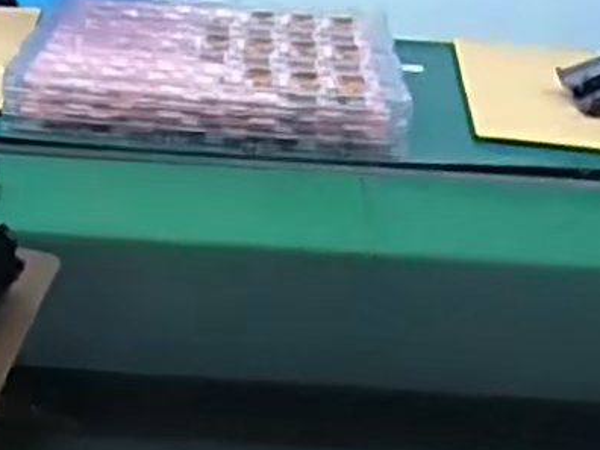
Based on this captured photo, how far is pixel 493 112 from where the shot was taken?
3.347 feet

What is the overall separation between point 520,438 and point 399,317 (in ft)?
0.434

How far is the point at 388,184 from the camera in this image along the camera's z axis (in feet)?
2.992

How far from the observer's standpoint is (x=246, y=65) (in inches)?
38.31

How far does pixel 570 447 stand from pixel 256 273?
27.6 cm

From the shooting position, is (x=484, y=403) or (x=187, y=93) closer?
(x=484, y=403)

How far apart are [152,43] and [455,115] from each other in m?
0.311

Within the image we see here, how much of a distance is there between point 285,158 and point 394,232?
11.5 cm

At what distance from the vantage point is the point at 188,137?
35.55 inches

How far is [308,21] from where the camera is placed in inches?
44.04

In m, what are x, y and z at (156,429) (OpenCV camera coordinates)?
(-0.108, 0.155, 0.775)

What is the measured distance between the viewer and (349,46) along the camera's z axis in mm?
1051

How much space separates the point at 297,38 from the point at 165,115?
8.78 inches

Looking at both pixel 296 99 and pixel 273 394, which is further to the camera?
pixel 296 99

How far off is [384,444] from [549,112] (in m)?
0.426

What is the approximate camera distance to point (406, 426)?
0.780 m

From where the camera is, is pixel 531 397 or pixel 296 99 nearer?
pixel 531 397

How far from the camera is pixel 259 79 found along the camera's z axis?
951 mm

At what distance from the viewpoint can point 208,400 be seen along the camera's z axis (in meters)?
0.785

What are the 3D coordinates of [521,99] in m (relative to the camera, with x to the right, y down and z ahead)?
(0.228, -0.130, 1.074)

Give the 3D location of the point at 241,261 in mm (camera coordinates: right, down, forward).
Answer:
(-49, 31, 863)
